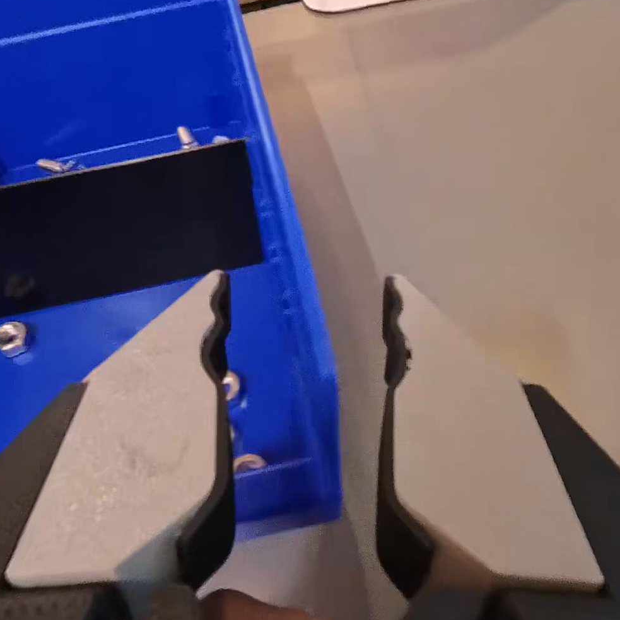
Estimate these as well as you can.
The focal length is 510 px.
Q: Is the black divider near x=31, y=236 at a shallower depth than the point at x=185, y=566?
Options: Yes | No
A: No
Q: When you look at this picture and think about how far things are from the camera, which would you say is nearer, the point at x=564, y=201 or the point at x=245, y=477?
Options: the point at x=245, y=477 | the point at x=564, y=201
A: the point at x=245, y=477
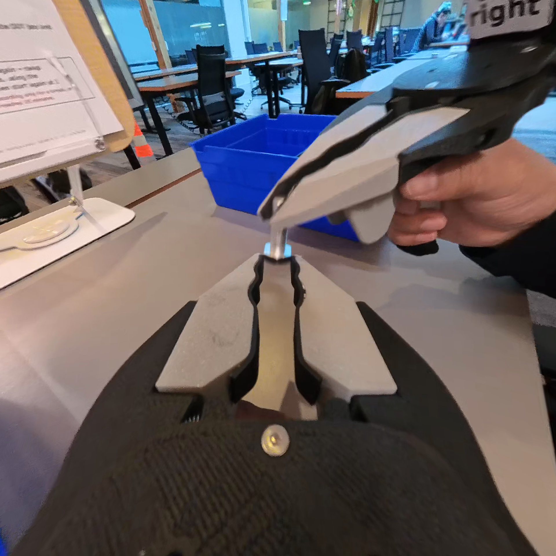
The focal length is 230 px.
Q: Is the grey table near x=120, y=301 at a shallower depth than the point at x=317, y=532?
Options: Yes | No
A: No
Q: When you look at this picture and think about how far things are from the camera, which would you say is nearer, the point at x=49, y=438 or the upright bolt near x=278, y=243?
Options: the point at x=49, y=438 | the upright bolt near x=278, y=243
A: the upright bolt near x=278, y=243
